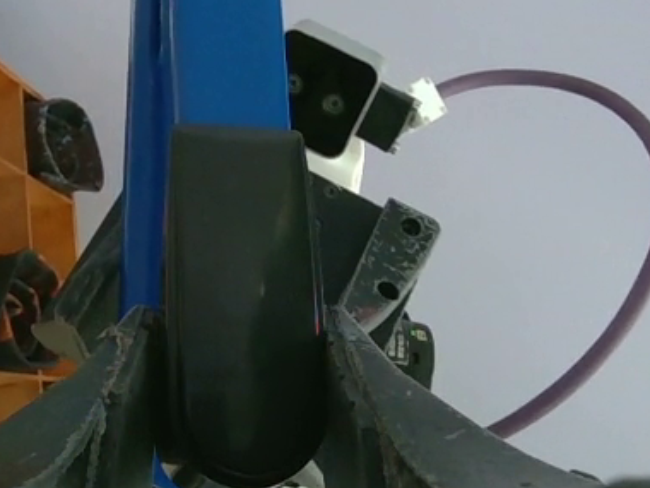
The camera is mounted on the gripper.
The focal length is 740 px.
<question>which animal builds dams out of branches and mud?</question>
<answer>The beaver</answer>
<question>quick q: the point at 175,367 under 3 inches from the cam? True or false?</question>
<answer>False</answer>
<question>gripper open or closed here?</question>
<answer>The fingers look closed on the black object between them.</answer>
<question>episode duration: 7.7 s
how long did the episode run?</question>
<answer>The episode ran for 7.7 s.</answer>
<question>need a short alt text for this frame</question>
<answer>Close-up wrist-camera view of dark gripper fingers around a black, rounded-end object, with a blue bar and a purplish cable behind.</answer>
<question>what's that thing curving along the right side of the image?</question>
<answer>It's a purplish cable or hose that loops down the right side.</answer>
